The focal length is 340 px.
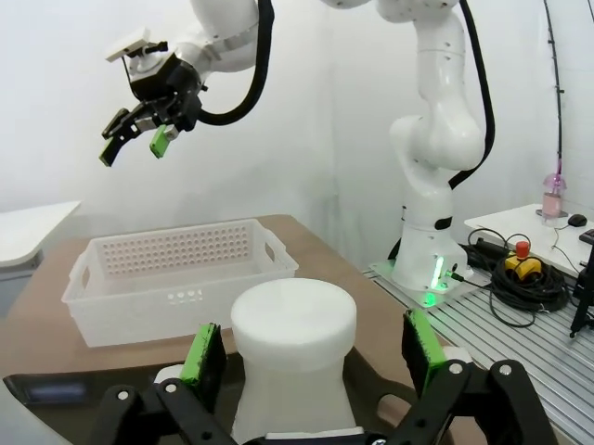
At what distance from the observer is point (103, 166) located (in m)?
1.089

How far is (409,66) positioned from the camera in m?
1.467

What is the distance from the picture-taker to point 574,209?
2.035 metres

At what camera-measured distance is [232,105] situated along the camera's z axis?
1.258m

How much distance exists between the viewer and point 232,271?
55.1 centimetres

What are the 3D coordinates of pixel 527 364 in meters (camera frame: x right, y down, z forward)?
(0.427, 0.254, 0.481)

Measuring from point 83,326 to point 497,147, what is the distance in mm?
2233

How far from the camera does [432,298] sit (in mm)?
712

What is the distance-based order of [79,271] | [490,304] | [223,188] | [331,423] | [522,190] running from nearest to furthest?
[331,423] < [79,271] < [490,304] < [223,188] < [522,190]

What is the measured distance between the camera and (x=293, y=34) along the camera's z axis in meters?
1.268

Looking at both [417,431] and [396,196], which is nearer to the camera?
[417,431]

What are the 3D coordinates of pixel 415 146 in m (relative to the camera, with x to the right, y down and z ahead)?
(0.253, -0.175, 0.675)

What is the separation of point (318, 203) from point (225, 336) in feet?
3.997

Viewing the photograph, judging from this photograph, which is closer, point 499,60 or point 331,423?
point 331,423

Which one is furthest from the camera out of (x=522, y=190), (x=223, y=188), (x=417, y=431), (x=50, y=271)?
(x=522, y=190)

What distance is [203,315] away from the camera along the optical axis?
1.270 feet

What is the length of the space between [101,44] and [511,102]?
2.297m

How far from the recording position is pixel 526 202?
6.932ft

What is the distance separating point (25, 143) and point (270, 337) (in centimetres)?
132.9

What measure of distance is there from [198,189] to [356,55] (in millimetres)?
905

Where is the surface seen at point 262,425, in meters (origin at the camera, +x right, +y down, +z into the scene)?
(-0.015, 0.084, 0.125)

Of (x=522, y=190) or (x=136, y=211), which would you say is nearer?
(x=136, y=211)

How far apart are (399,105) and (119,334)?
1549mm
